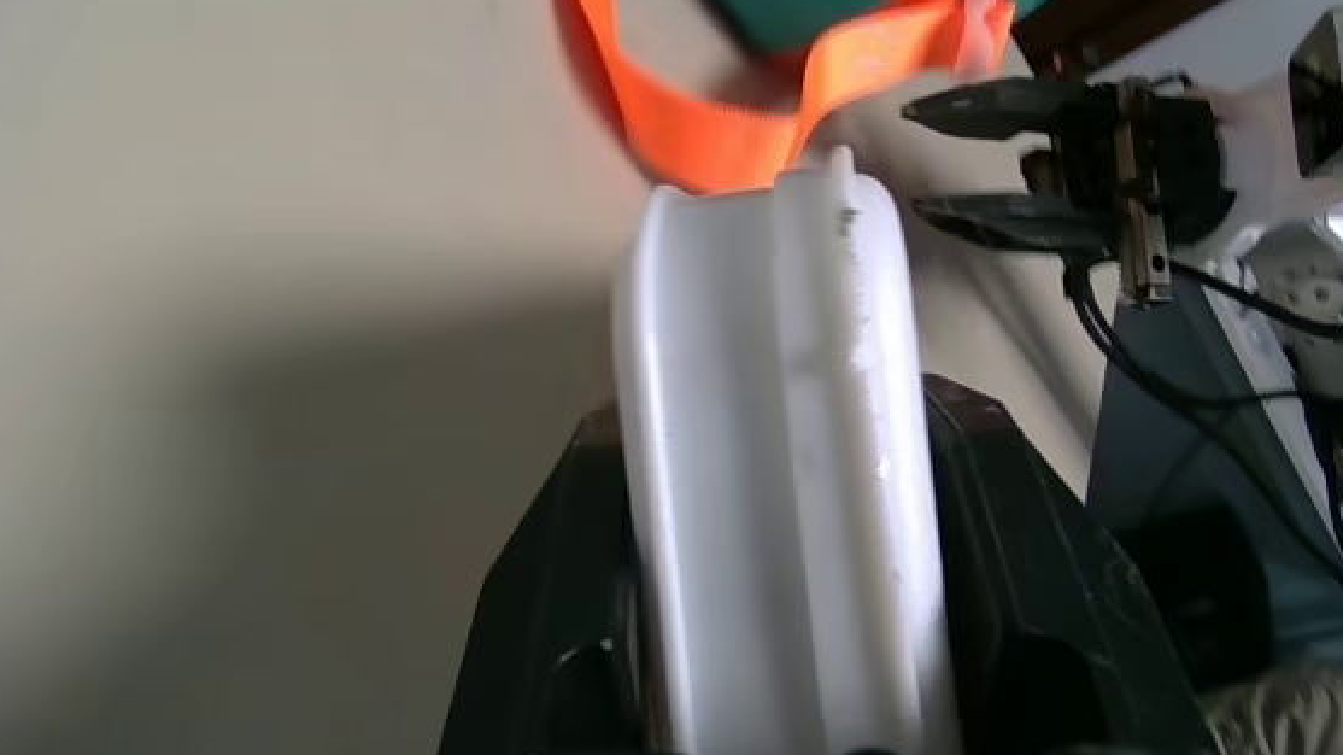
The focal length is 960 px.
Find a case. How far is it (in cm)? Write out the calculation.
Pixel: (777, 490)
Edge pixels: (630, 496), (930, 462)
Apparent span = √((930 - 630)² + (496 - 462)²) = 302 px
Real span ≈ 2.7 cm
Distance = focal length × real span / apparent span = 960 × 2.7 / 302 = 8.6 cm
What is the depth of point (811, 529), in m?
0.084
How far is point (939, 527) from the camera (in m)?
0.093
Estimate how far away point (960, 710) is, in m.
0.084
